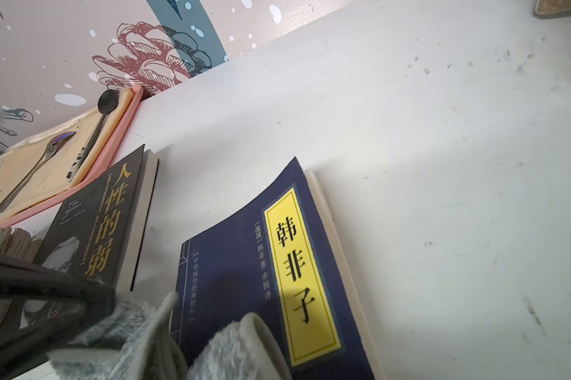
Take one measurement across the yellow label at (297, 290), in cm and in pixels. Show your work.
True size ≈ 8.1 cm
Endpoints: (273, 204), (316, 357)
Apparent size = √((316 - 273)² + (357 - 204)²) = 159 px
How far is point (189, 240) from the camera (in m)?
0.192
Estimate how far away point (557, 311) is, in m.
0.107
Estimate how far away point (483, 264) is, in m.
0.121
